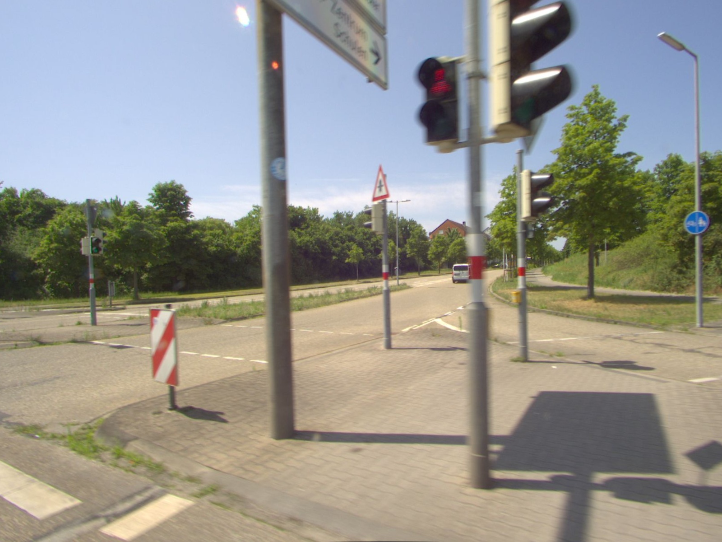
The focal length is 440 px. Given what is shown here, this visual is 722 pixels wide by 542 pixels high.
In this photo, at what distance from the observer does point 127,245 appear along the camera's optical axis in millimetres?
33120

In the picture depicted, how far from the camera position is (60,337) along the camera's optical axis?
1185 centimetres

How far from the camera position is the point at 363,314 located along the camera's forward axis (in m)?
18.0

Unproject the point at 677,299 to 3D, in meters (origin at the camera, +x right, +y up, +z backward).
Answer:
(14.64, -1.28, -19.82)

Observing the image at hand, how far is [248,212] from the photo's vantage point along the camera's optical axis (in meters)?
59.8

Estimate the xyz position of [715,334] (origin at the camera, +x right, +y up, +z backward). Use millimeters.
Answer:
(9141, -1556, -10964)

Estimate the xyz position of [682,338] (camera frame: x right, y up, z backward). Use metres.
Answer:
(7.86, -1.58, -10.44)

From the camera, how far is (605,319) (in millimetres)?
14182

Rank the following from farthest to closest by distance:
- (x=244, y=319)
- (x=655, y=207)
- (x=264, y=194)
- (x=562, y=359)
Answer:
(x=655, y=207) > (x=244, y=319) > (x=562, y=359) > (x=264, y=194)

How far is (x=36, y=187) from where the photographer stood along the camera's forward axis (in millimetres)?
47056

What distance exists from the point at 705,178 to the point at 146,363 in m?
26.1

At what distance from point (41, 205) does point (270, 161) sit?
5239 cm

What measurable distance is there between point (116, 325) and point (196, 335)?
4471mm

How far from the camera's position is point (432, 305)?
21985mm

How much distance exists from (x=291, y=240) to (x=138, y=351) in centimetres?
694

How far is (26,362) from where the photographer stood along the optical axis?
8440 mm

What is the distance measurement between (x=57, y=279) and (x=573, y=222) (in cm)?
4025

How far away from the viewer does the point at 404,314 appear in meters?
17.8

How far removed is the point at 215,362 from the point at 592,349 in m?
7.52

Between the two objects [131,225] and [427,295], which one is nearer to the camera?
[427,295]

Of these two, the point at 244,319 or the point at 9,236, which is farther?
the point at 9,236

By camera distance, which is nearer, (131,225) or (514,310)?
(514,310)

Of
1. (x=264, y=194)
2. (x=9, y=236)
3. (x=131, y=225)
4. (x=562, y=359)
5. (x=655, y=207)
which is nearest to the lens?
(x=264, y=194)
